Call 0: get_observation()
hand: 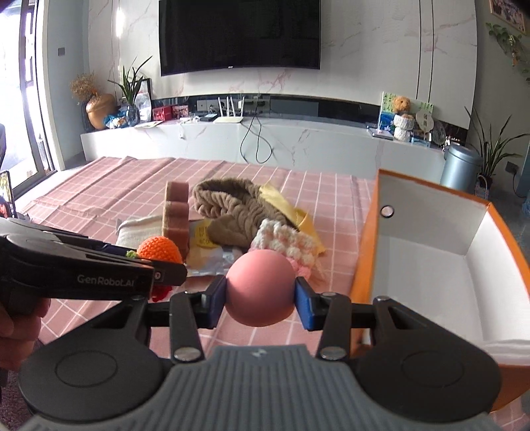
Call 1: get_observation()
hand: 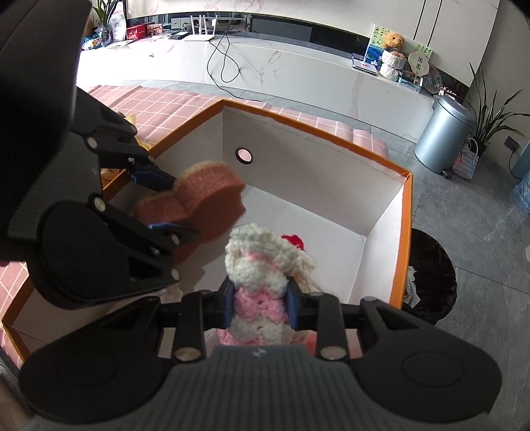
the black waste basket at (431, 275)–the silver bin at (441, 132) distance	89.4cm.
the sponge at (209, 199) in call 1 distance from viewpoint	18.5cm.
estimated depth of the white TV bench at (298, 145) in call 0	153.0cm.
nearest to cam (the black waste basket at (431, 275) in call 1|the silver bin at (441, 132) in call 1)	The black waste basket.
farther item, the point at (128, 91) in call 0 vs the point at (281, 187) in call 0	The point at (128, 91) in call 0.
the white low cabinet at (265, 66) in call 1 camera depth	123.7cm.
